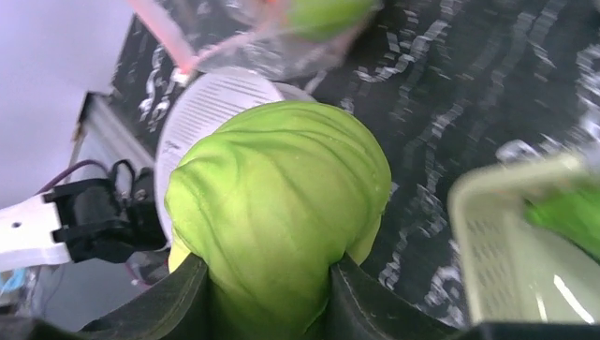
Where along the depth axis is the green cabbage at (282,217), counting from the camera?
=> The green cabbage at (282,217) sits about 112 millimetres away.
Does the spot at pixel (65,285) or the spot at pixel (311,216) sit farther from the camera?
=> Probably the spot at pixel (65,285).
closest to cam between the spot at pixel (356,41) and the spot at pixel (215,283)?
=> The spot at pixel (215,283) is closest.
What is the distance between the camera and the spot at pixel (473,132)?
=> 312 millimetres, roughly.
